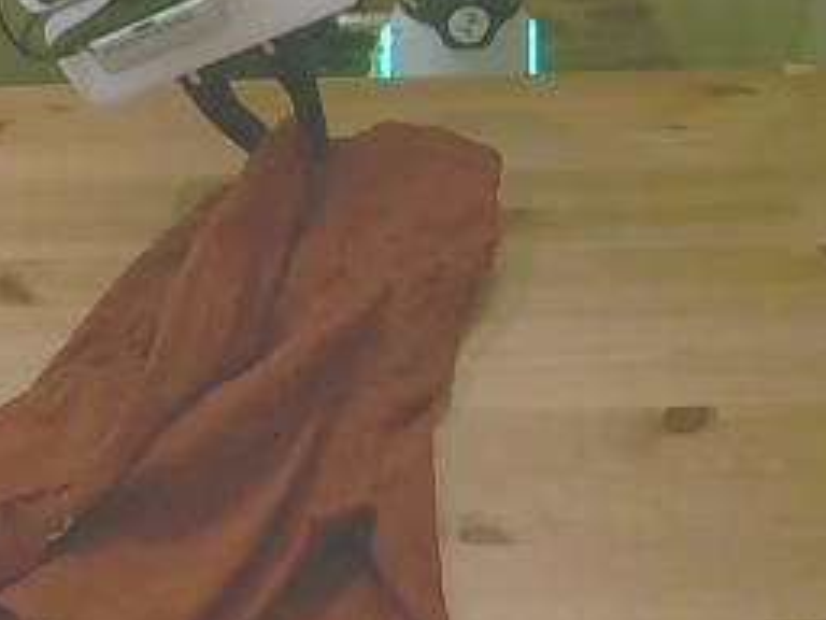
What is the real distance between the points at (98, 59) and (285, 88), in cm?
11.8
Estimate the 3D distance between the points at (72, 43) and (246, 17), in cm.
11.4
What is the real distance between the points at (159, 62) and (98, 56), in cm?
3.9
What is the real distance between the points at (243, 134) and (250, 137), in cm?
0.5
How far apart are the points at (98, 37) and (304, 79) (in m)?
0.130
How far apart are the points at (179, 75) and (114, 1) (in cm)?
6.7
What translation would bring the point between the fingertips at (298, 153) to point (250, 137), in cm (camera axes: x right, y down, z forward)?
-3.1, -1.0, -1.5
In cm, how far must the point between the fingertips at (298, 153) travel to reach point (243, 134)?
4.1
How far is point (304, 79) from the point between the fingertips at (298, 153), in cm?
5.8
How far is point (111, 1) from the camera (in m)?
0.752
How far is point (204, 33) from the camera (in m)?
0.761
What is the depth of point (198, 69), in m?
0.788
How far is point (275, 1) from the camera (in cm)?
73.7
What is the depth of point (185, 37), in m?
0.766
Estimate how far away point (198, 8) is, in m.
0.751
